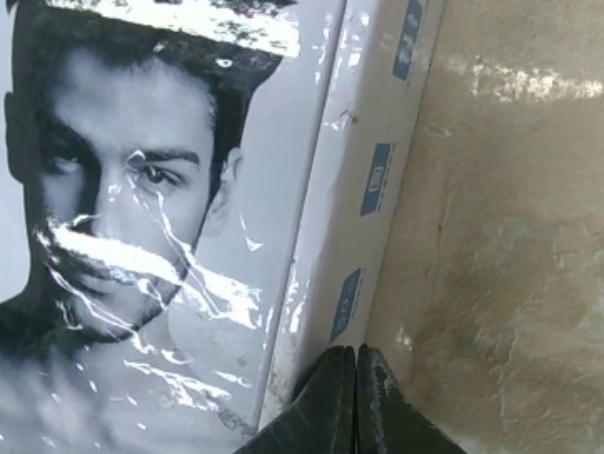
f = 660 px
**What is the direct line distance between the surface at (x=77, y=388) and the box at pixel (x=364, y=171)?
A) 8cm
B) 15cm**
A

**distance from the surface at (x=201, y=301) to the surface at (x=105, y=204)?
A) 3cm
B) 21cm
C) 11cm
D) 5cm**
A

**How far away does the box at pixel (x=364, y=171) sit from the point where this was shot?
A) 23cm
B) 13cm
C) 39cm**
B

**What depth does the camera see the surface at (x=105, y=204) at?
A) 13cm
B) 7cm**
A

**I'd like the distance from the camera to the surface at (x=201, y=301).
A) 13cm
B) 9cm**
A

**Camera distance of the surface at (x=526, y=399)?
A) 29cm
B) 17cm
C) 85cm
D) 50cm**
B

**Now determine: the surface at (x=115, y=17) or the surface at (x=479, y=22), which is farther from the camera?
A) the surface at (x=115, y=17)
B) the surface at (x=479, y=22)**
B

